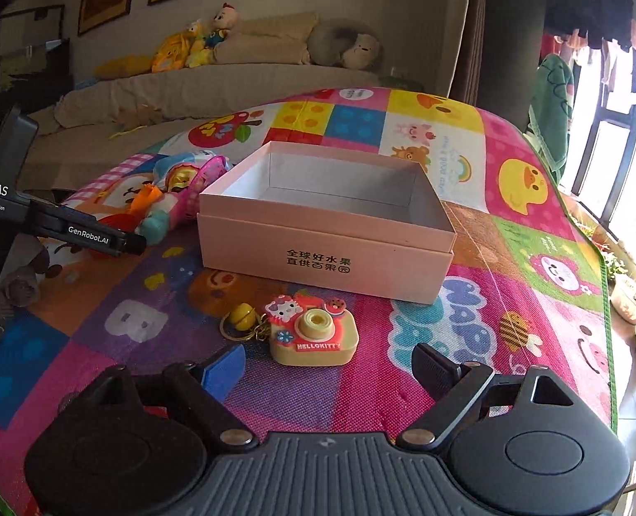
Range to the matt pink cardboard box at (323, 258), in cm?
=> 23.0 cm
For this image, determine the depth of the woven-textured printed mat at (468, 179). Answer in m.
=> 0.495 m
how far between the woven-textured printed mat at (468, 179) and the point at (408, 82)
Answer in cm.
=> 75.8 cm
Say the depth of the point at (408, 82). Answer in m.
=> 1.019 m
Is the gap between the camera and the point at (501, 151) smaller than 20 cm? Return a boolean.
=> false
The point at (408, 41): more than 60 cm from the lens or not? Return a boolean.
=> true
